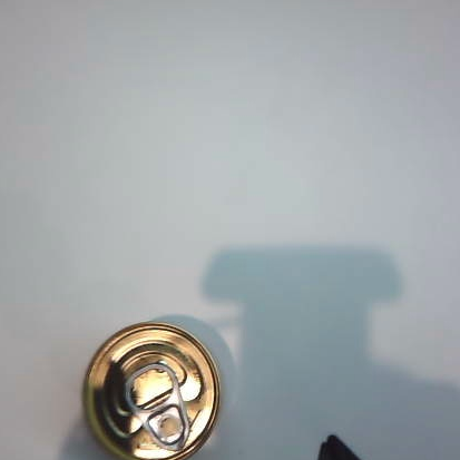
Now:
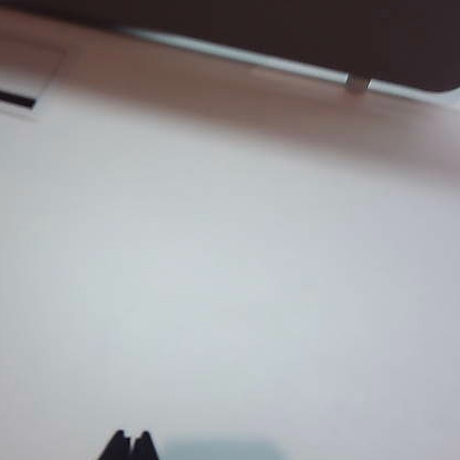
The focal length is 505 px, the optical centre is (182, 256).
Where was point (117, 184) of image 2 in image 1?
out of view
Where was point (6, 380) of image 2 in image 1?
[129, 170]
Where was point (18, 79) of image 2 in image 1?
out of view
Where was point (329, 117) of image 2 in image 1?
out of view
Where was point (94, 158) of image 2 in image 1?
out of view
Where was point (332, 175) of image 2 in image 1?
out of view
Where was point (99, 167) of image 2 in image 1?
out of view
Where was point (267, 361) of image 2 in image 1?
out of view
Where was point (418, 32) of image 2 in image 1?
out of view
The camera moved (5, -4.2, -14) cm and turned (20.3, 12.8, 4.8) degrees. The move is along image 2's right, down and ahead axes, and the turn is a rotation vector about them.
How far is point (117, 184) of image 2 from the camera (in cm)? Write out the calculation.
Same point in image 1: out of view, so can't triangulate
Depth ≈ 47.6 cm
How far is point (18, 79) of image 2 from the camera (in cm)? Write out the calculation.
Same point in image 1: out of view, so can't triangulate
Depth ≈ 53.8 cm
